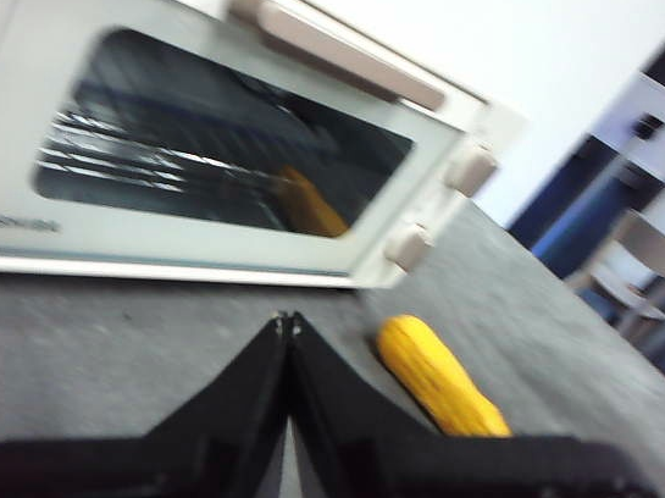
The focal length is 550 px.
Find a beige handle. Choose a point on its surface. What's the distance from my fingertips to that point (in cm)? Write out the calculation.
Where the fingertips would meet: pixel (291, 352), depth ≈ 12.3 cm
Beige handle: pixel (287, 32), depth ≈ 21.6 cm
Forward = object depth - fingertip depth = 21.6 - 12.3 = 9.3 cm
Right of the fingertips ≈ -0.1 cm
Down from the fingertips ≈ -10.2 cm
Distance = √(forward² + right² + down²) = √(9.3² + (-0.1)² + (-10.2)²) = 13.8 cm
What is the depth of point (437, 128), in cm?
35.3
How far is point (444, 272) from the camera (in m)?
0.653
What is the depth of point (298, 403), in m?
0.106
